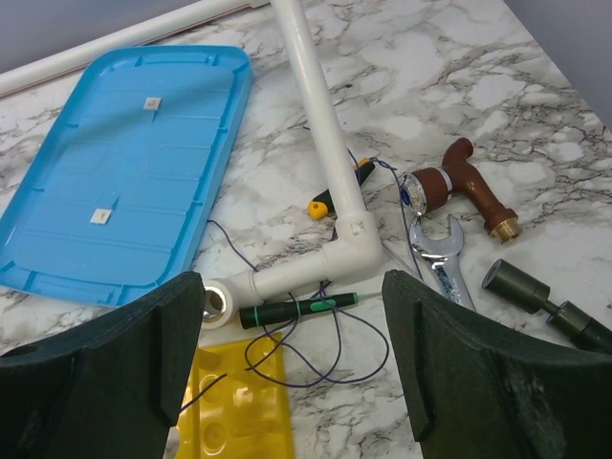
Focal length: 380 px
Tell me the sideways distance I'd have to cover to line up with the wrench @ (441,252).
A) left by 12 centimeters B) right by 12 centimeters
B) right by 12 centimeters
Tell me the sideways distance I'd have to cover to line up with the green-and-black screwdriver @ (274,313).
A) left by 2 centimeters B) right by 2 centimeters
A) left by 2 centimeters
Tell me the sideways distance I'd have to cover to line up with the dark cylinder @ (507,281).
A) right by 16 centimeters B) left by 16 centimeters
A) right by 16 centimeters
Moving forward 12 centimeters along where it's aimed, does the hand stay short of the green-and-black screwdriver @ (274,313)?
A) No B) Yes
A) No
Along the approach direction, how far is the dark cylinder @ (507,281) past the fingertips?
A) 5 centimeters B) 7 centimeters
B) 7 centimeters
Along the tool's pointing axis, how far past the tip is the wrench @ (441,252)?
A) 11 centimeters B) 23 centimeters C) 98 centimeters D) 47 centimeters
A) 11 centimeters
